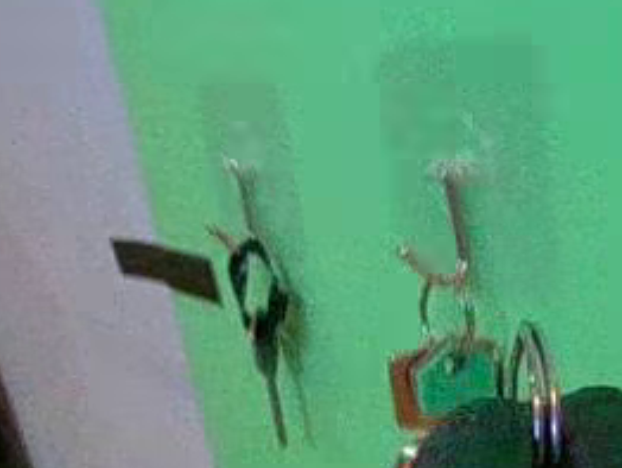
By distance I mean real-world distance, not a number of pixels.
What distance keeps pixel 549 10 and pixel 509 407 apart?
9.9 centimetres

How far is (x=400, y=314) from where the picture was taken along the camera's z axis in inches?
9.37

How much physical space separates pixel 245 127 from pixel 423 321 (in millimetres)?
92

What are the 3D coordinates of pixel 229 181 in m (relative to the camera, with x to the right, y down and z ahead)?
(-0.024, -0.015, 0.304)

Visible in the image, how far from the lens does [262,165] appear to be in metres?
0.283

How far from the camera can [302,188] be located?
0.266 meters

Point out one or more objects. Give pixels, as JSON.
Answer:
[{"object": "key ring", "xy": [530, 374]}]

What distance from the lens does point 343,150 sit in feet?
0.795

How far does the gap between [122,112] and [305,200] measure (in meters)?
0.129

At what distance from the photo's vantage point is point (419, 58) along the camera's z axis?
206 millimetres

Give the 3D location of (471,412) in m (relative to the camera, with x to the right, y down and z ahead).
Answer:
(0.015, 0.017, 0.090)

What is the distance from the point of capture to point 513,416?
3.52 inches

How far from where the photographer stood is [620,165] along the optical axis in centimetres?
16.3

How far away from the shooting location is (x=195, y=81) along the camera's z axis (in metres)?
0.306

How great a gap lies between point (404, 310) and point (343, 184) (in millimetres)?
36
